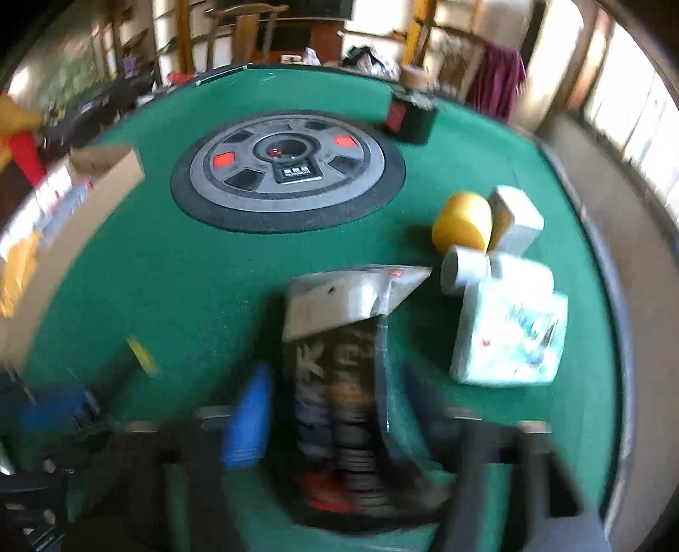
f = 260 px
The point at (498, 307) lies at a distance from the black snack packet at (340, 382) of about 9cm.
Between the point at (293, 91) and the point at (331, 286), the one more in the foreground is the point at (331, 286).
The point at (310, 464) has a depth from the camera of 9cm.
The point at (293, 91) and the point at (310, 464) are 49cm apart.
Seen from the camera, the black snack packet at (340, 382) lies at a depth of 9cm.
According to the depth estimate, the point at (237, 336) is 14cm from the camera.
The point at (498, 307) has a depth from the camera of 11cm.
